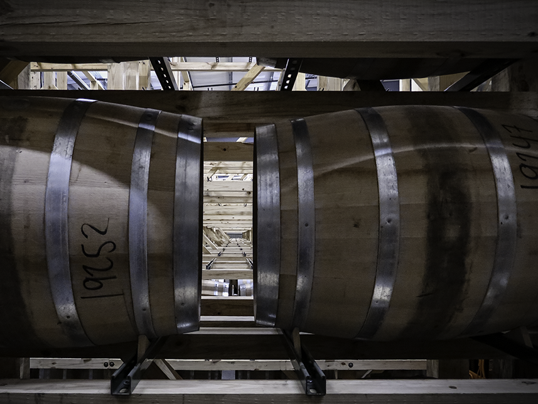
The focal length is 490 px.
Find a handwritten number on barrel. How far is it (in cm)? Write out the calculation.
Position in the image: (91, 271)
Endpoints: (95, 290), (97, 227)
Apparent span = sqrt((97 - 95)^2 + (290 - 227)^2) = 63 px
Physical span ≈ 17.0 cm
Depth = focal length * physical span / apparent span = 490 * 17.0 / 63 = 132.2 cm
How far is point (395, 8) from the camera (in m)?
1.23
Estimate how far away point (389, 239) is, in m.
1.33
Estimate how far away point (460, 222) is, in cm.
133.6
